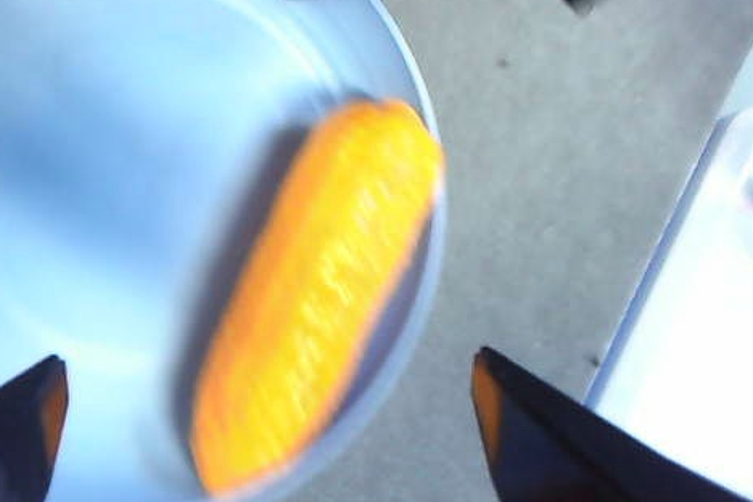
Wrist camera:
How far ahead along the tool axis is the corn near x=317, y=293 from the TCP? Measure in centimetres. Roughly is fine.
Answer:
Roughly 12 cm.
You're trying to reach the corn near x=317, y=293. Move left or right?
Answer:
Right.
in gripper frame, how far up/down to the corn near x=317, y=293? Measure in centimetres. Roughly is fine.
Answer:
5 cm down.
